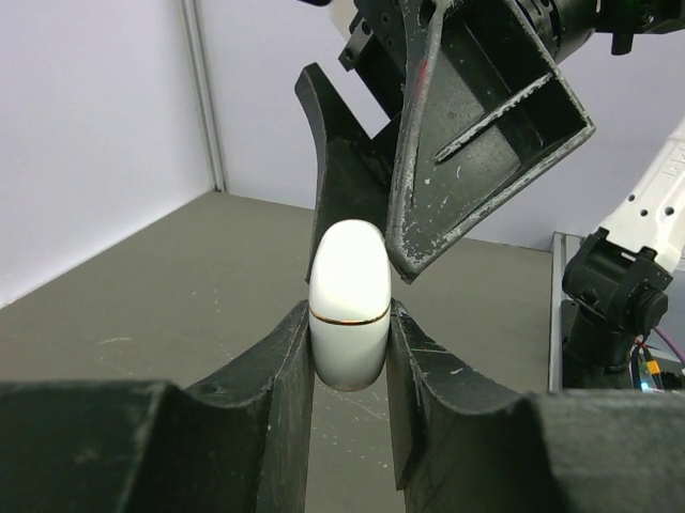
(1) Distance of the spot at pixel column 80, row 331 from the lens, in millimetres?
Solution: 538
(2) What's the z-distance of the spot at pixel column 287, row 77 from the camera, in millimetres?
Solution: 801
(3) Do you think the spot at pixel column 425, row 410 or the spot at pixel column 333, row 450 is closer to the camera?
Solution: spot at pixel column 425, row 410
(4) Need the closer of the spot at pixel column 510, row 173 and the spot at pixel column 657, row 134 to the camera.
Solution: spot at pixel column 510, row 173
